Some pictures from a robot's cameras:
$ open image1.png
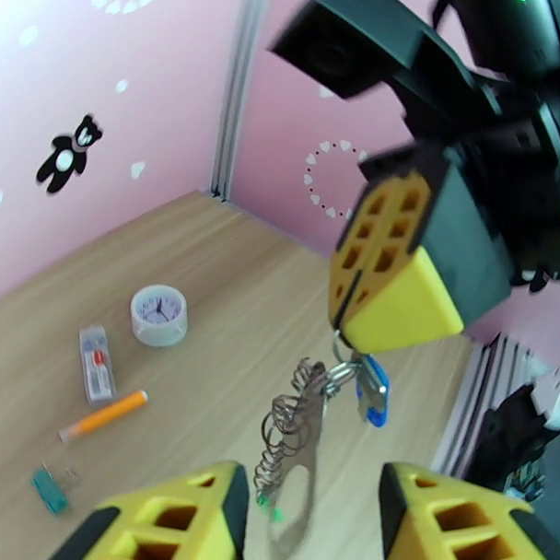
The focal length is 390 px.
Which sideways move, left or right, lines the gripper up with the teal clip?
left
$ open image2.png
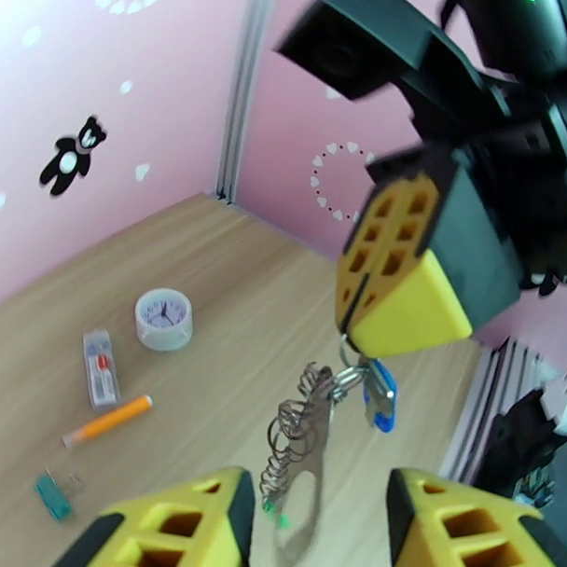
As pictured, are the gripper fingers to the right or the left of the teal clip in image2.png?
right
